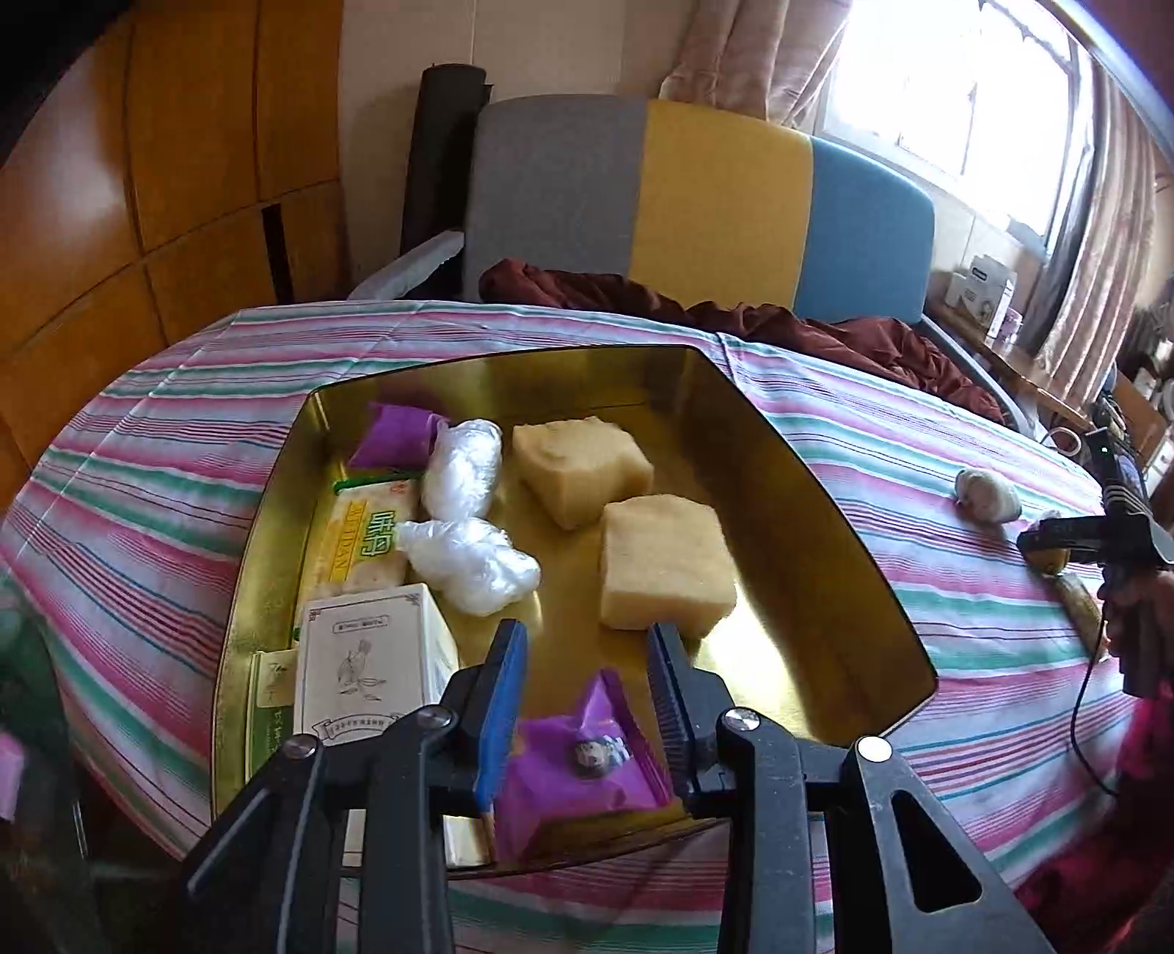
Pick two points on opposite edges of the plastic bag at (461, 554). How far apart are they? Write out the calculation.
True size ~ 5.5 cm
Endpoints: (421, 522), (517, 599)
Apparent size = sqrt((517 - 421)**2 + (599 - 522)**2) = 123 px
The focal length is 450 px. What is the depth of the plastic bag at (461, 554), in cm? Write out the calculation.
Distance = focal length * true size / apparent size = 450 * 5.5 / 123 = 20.1 cm
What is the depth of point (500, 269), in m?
0.512
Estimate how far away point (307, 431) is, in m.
0.244
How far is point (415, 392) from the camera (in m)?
0.282
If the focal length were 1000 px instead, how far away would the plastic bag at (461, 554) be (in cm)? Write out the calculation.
Distance = focal length * true size / apparent size = 1000 * 5.5 / 123 = 44.7 cm
